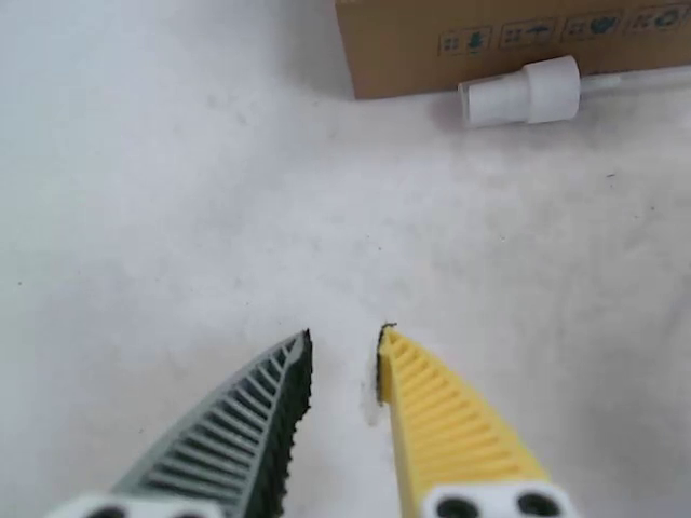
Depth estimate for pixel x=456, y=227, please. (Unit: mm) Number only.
189
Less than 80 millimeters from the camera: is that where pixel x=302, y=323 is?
No
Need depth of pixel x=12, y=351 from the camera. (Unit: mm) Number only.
196
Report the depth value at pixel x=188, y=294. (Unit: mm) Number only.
195
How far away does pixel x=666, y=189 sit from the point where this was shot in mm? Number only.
184
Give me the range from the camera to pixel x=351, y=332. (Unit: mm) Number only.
180
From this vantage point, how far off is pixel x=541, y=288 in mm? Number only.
176
